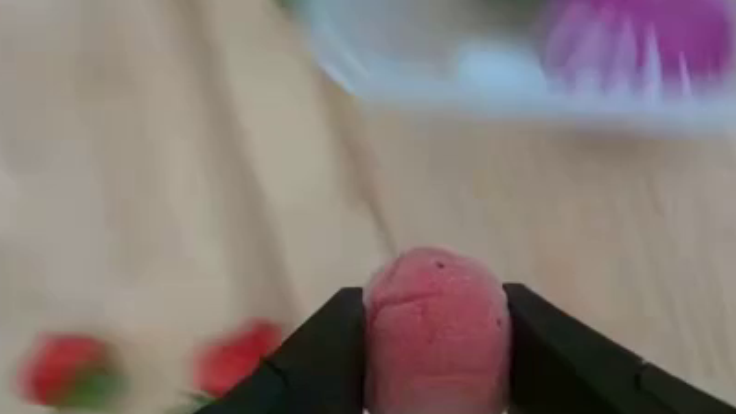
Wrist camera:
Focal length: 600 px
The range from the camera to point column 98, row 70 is 29 centimetres.
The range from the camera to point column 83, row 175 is 29 centimetres.
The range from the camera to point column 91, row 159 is 29 centimetres.
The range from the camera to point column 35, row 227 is 30 centimetres.
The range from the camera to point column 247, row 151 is 26 centimetres.
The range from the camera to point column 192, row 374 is 26 centimetres.
